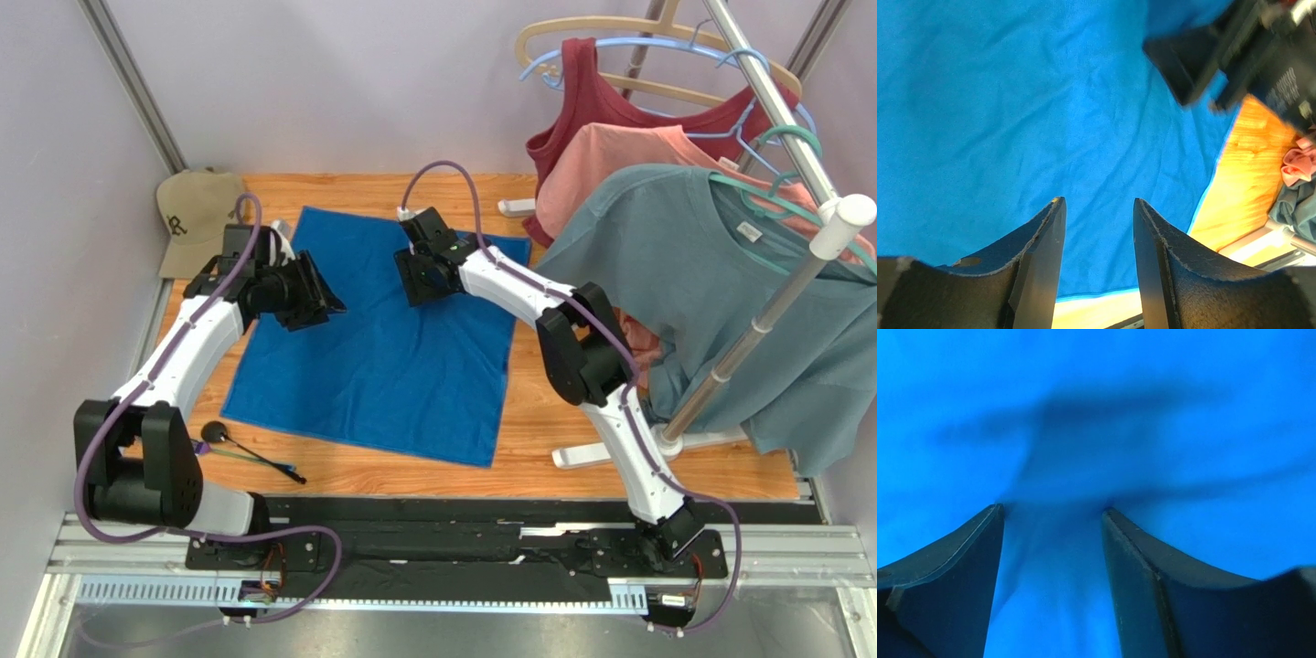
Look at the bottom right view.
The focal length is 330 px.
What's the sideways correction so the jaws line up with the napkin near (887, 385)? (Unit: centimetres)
left 7.3 cm
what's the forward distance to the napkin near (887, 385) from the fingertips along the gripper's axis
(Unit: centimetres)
~4.0 cm
